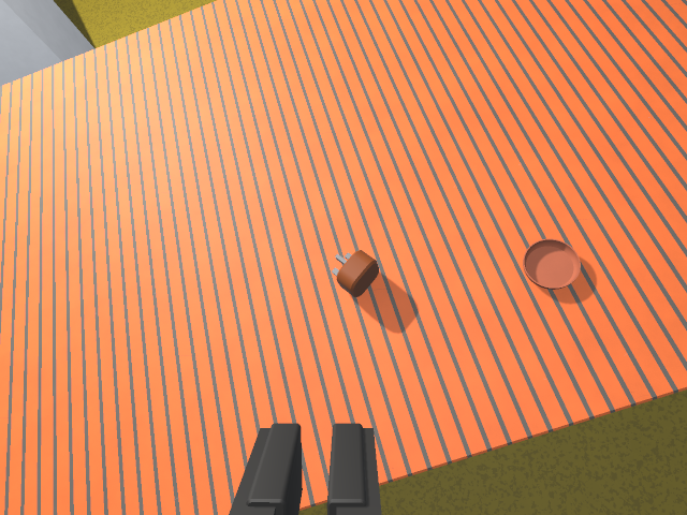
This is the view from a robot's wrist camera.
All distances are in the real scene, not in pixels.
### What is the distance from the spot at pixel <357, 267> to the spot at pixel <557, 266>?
roughly 0.201 m

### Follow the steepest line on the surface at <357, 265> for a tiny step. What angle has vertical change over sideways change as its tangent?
roughly 1°

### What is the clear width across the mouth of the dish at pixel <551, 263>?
roughly 0.051 m

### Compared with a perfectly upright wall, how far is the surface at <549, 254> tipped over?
roughly 90°

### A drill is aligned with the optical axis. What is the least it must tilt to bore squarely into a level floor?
roughly 26°

